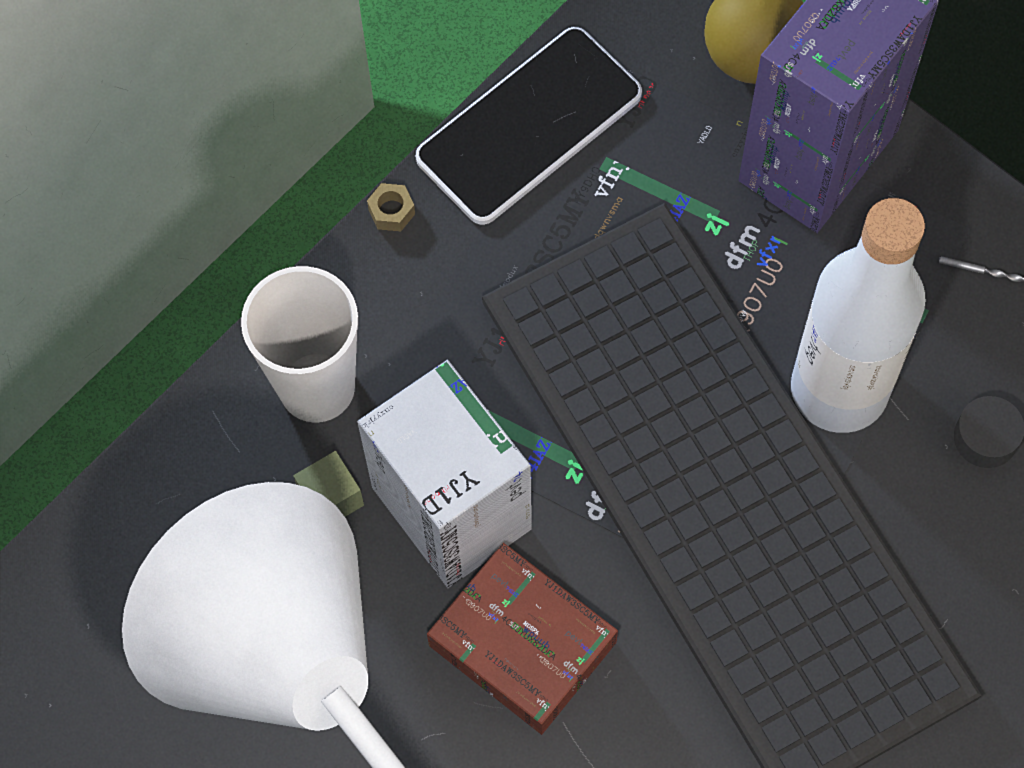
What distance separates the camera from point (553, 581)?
130.6 cm

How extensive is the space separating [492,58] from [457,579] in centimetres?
104.6

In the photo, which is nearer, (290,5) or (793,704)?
(793,704)

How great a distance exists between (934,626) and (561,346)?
10.88 inches

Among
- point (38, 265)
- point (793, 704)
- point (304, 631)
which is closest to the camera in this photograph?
point (304, 631)

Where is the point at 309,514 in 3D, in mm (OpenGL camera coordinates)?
(-98, -63, -1098)

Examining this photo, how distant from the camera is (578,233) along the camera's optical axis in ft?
4.65

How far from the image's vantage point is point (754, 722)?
1.29 m

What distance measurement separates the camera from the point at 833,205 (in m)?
1.40

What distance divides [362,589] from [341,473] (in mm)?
70

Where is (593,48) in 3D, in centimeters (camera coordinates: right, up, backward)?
(5.2, 21.6, -145.4)

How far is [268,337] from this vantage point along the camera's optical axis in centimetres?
133.2

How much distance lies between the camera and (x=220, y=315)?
218.1cm

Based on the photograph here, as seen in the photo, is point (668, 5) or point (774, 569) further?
point (668, 5)

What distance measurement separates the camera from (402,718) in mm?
1307

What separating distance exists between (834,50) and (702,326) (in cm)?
19.4

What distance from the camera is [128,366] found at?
216.4 cm
